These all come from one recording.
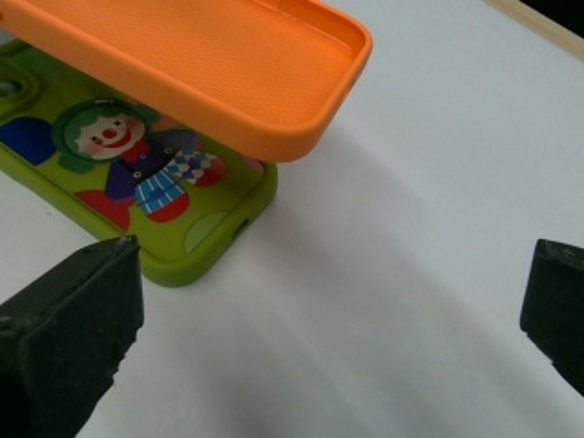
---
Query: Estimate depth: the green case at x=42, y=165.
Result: Roughly 16.1 cm.
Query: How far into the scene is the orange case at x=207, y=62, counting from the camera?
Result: Roughly 12.0 cm.
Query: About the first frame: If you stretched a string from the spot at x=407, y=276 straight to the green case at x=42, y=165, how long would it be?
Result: Roughly 16.0 cm.
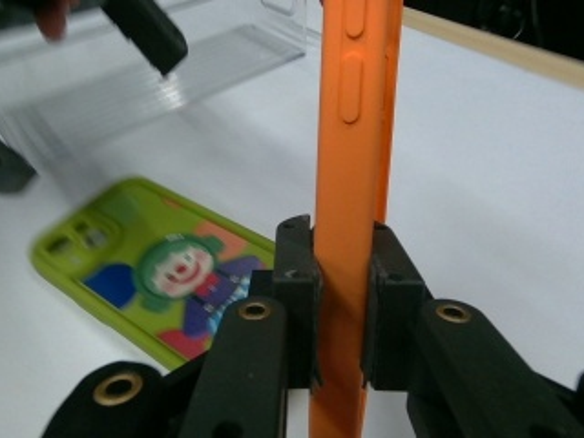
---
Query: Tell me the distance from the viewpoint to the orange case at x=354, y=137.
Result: Roughly 7.2 cm.
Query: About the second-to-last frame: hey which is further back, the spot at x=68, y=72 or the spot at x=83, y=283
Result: The spot at x=68, y=72.
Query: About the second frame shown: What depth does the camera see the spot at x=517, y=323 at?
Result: Roughly 17.9 cm.
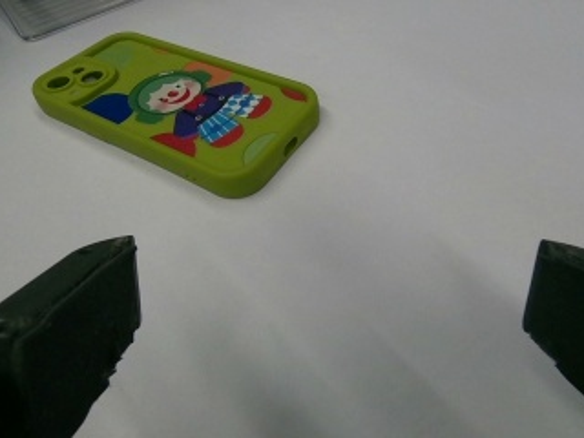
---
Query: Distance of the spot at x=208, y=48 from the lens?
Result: Roughly 25.7 cm.
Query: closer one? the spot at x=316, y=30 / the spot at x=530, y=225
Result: The spot at x=530, y=225.
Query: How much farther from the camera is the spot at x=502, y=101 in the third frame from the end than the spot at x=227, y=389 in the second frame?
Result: 20.7 cm.
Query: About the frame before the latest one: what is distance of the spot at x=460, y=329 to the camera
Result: Roughly 6.4 cm.
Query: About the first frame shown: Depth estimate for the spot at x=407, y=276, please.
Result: Roughly 17.3 cm.
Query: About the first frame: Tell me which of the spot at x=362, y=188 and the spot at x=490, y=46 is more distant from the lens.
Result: The spot at x=490, y=46.
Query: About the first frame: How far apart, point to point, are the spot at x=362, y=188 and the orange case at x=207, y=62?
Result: Roughly 10.2 cm.
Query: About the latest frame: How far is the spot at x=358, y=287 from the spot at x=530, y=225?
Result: Roughly 7.5 cm.
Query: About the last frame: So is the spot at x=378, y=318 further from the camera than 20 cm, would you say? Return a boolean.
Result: False
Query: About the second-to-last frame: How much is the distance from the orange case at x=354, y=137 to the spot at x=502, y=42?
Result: Roughly 44.9 cm.
